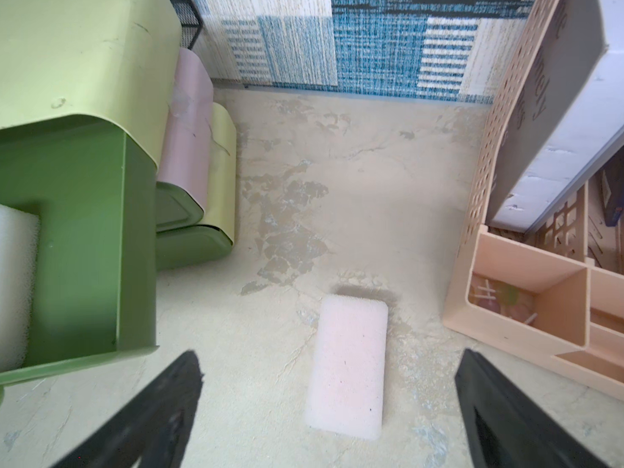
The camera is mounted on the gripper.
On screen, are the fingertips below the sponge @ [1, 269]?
yes

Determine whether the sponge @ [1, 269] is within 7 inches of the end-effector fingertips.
no

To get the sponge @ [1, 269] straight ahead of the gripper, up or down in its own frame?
down

